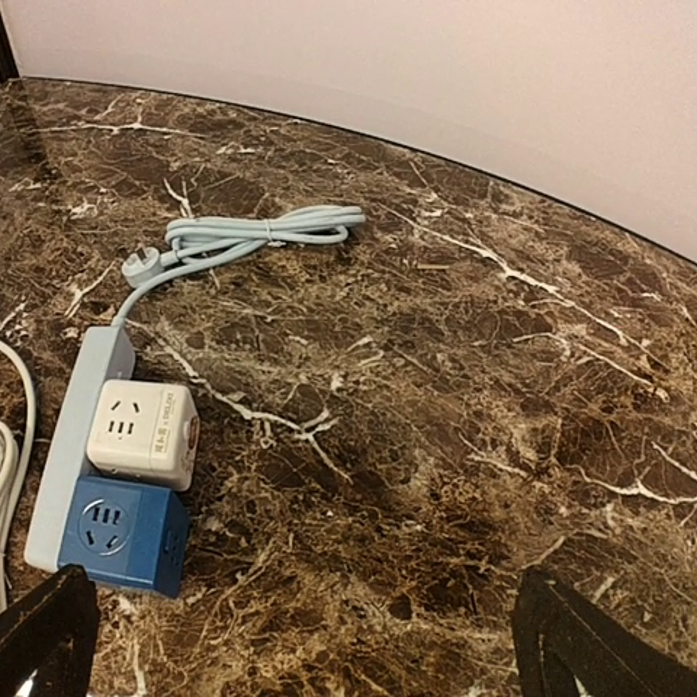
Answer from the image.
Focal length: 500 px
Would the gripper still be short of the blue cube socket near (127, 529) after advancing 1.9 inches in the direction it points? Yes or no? yes
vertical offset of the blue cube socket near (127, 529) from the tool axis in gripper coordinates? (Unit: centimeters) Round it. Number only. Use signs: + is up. -11
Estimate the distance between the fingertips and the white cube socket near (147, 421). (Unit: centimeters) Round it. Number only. 21
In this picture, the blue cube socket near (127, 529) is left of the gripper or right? left
